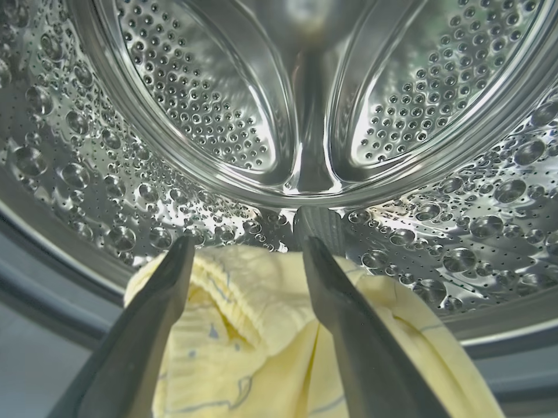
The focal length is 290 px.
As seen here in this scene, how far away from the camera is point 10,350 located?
0.342 ft

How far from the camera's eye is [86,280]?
152 mm

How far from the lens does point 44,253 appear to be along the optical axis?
141mm

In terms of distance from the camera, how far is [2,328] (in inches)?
4.19

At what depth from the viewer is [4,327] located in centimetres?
10.8

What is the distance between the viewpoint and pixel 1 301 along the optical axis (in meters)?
0.11
